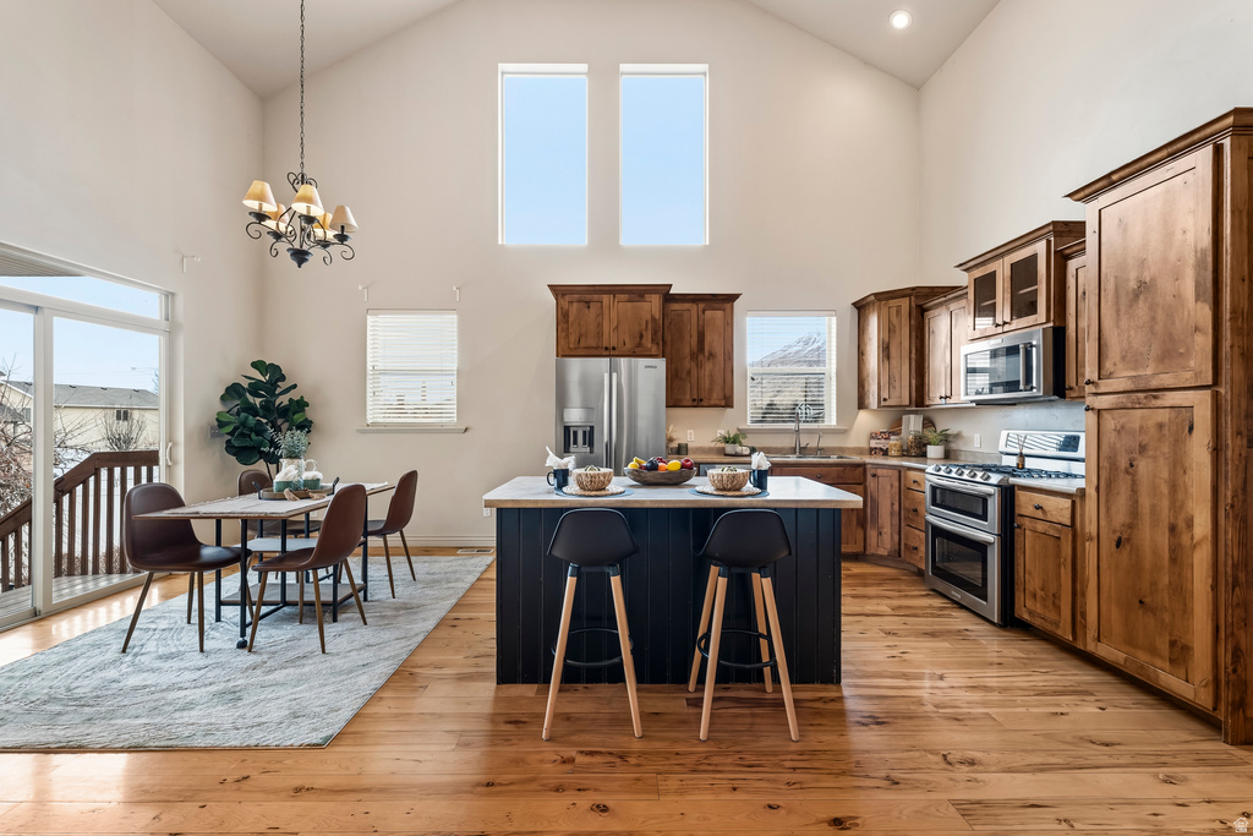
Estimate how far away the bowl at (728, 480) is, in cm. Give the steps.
Opposite edges: (707, 477), (749, 477)
Physical size: about 21.2 cm
Apparent size = 749 - 707 = 42 px
Focal length: about 490 px
Distance from the camera = focal length * physical size / apparent size = 490 * 21.2 / 42 = 247.3 cm
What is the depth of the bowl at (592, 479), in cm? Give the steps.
Opposite edges: (570, 475), (613, 478)
Physical size: about 21.6 cm
Apparent size = sqrt((613 - 570)^2 + (478 - 475)^2) = 43 px
Distance from the camera = focal length * physical size / apparent size = 490 * 21.6 / 43 = 246.1 cm
